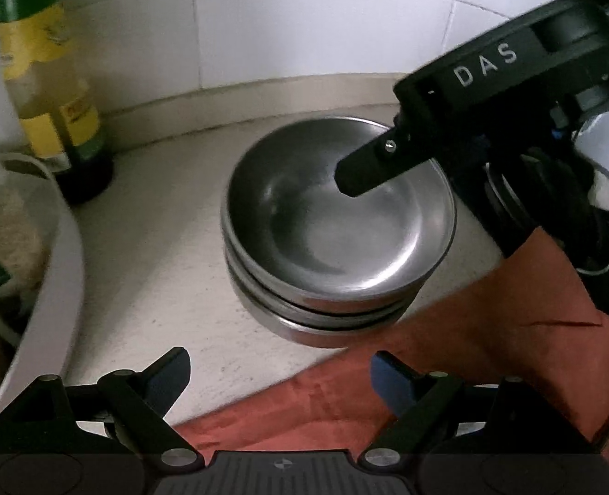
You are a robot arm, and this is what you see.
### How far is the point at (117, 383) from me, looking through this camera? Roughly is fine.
0.09 m

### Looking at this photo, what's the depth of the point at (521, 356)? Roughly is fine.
0.21 m

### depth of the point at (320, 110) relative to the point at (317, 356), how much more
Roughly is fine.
0.18 m

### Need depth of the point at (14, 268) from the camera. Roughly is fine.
0.13 m

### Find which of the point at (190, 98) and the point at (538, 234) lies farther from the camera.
The point at (190, 98)

